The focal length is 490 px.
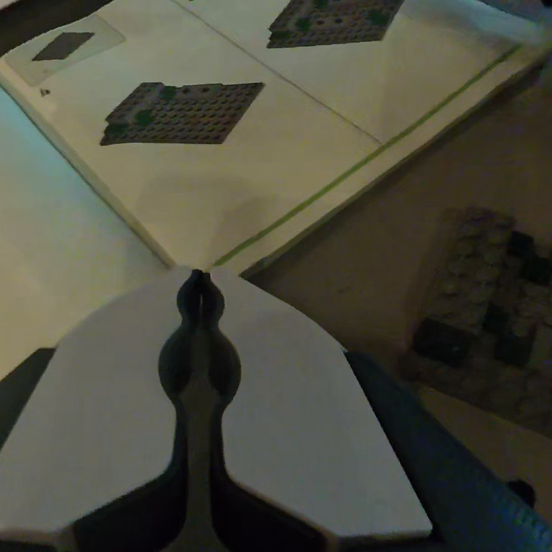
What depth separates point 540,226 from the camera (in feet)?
0.644

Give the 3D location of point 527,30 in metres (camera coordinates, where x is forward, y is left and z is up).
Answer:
(0.245, -0.108, 0.107)

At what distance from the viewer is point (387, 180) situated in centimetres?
20.7

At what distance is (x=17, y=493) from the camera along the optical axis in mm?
61

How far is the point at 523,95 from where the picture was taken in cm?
23.1

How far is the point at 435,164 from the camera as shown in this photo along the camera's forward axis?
212mm

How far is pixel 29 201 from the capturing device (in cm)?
17.4

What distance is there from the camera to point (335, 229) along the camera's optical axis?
19.5cm

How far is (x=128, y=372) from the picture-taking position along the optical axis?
85 millimetres

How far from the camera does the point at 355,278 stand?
0.184 m
